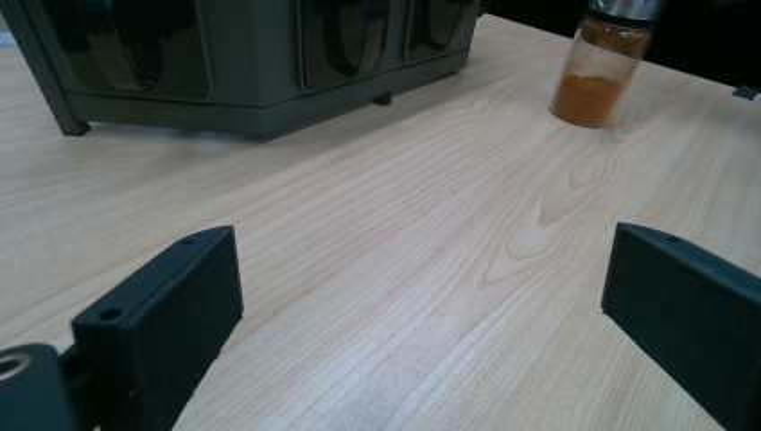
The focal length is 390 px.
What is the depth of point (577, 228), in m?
0.241
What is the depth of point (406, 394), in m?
0.150
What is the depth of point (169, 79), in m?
0.237
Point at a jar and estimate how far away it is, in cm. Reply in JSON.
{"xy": [605, 63], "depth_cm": 31.9}
